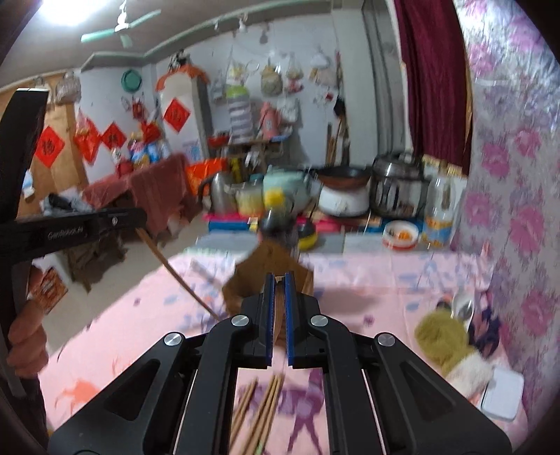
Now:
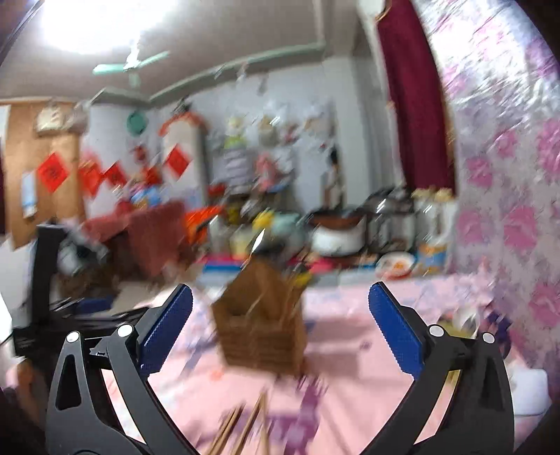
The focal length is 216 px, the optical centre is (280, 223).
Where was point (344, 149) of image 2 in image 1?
[350, 103]
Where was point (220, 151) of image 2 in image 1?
[221, 101]
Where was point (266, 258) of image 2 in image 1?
[277, 238]
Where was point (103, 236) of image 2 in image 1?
[105, 201]
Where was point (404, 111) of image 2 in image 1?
[419, 75]
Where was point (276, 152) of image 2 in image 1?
[280, 101]
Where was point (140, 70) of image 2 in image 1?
[132, 31]
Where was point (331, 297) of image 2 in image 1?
[337, 264]
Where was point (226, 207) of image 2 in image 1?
[230, 156]
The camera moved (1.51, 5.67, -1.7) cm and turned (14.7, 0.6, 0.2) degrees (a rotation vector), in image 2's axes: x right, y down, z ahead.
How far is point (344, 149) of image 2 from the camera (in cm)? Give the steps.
In image 1: (350, 103)
Lens distortion: too large to triangulate
Estimated depth ~ 209.9 cm
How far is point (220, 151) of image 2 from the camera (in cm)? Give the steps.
In image 1: (221, 101)
Lens distortion: too large to triangulate
Estimated depth ~ 256.0 cm
